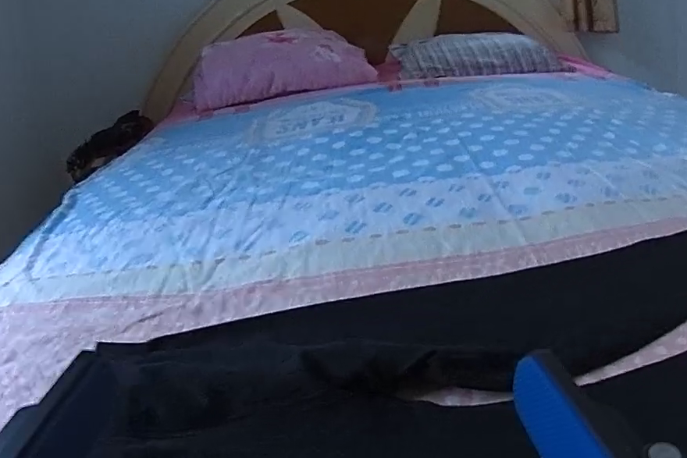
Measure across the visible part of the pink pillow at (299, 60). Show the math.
Actual size: about 57.1 cm
Edge pixels: (193, 78), (360, 50)
Size in the image = sqrt((360 - 193)^2 + (78 - 50)^2) = 169 px
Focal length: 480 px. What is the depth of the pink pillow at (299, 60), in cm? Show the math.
Distance = focal length * actual size / size in the image = 480 * 57.1 / 169 = 162.2 cm
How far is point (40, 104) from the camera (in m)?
1.881
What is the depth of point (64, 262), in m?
0.653
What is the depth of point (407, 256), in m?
0.534
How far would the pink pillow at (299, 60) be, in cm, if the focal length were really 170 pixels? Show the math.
Distance = focal length * actual size / size in the image = 170 * 57.1 / 169 = 57.4 cm
